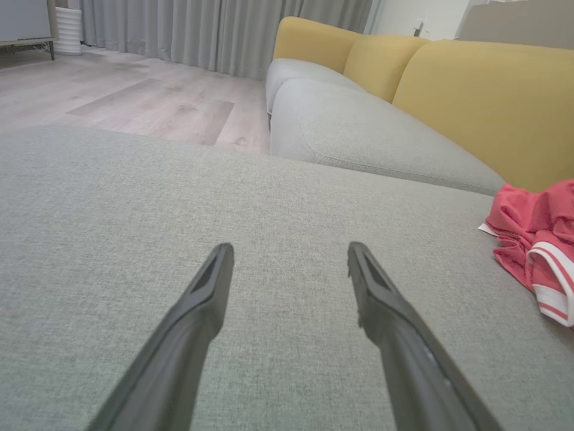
Point column 259, row 100 closer than point column 23, row 151? Return a boolean. false
At what distance from the camera does point column 8, row 243 appear? I need it in m. Number only. 0.185
Judging by depth only, is point column 211, row 288 nearer to the viewer than point column 387, row 105? Return a boolean. true
Tell me how far it is between point column 94, row 258 and point column 387, row 105. I need it in m. Number only. 1.238
What's the distance to point column 307, row 301 from the camera position? I need it in m. Number only. 0.192
How far is point column 94, row 258 from where the picture was taken? I need it in m. Number only. 0.188
